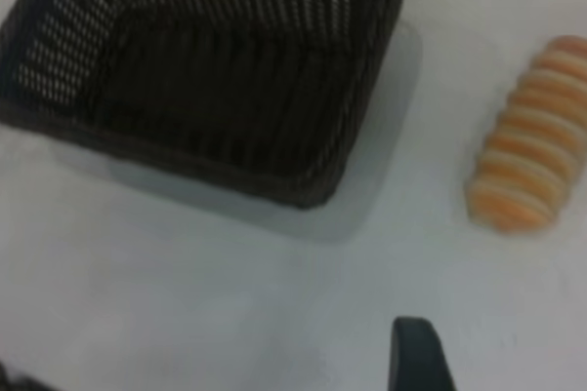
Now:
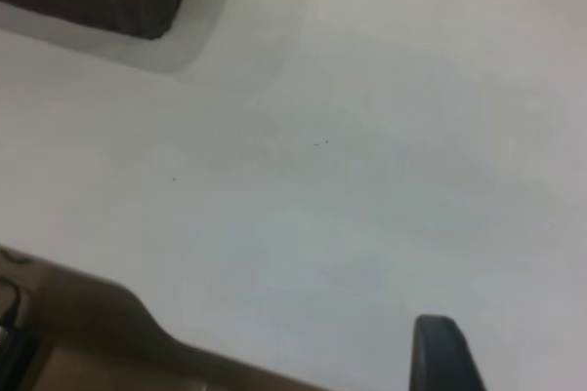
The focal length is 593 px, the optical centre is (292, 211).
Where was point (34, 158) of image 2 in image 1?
[202, 350]
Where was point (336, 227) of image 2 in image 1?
out of view
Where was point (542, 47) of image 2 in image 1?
out of view
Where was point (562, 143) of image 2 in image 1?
out of view
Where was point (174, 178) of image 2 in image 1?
[338, 378]
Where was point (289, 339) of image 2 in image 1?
out of view
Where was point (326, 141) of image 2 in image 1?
[514, 338]
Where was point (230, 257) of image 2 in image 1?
out of view
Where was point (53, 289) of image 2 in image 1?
hidden
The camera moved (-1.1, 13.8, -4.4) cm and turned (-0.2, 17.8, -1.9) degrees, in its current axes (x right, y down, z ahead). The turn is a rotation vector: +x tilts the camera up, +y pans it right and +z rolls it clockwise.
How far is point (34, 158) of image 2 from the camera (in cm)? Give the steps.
Same point in image 1: (202, 350)
Lens distortion: small
Without the rotation = (202, 350) rotated by (0.2, -17.8, 1.9) degrees = (-8, 356)
Disparity in y = 356 − 158 = 198 px
Pixels from centre = 356 − 211 = 145 px
Depth = (focal length × move down − pixels from centre × move ahead) / disparity = (593 × 13.8 − 145 × (-4.4)) / 198 = (8183.4 − (-638)) / 198 = 8821.4 / 198 = 44.6 cm
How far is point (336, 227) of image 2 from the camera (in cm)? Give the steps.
Same point in image 1: out of view, so can't triangulate
Estimated depth ≈ 43.6 cm
